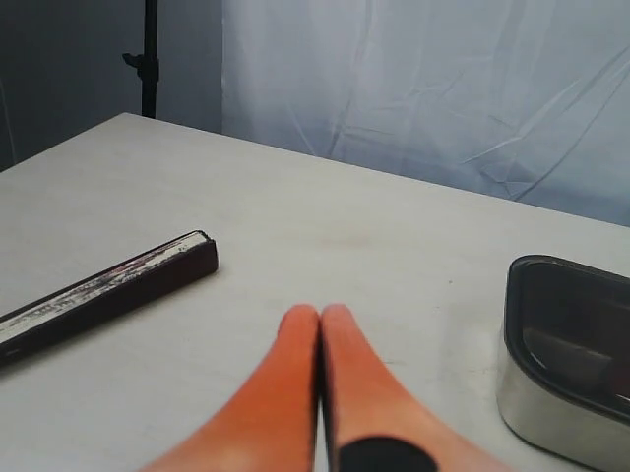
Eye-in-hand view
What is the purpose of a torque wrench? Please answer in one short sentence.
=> A torque wrench tightens fasteners to a specified torque.
Distance of the long dark flat bar seen at [104, 290] relative to the spot seen at [552, 408]? I need it in millimeters.
=> It comes to 317 millimetres.
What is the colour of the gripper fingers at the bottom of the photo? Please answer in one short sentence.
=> The gripper fingers are orange.
How far into the scene is the spot seen at [552, 408], counting from the camera? I need it in millimeters.
=> About 300 millimetres.
Looking at this photo, what's the depth of point [366, 435]? I need it in millimeters.
=> The camera is 66 millimetres from point [366, 435].
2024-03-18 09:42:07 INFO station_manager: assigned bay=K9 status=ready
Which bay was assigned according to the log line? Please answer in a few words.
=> Bay K9
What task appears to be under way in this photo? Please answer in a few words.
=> Apparently tabletop object manipulation
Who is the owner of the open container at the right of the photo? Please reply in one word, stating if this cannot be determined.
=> Unknown
depth from camera for the long dark flat bar seen at [104, 290]
I need it in millimeters.
=> The long dark flat bar seen at [104, 290] sits about 368 millimetres away.
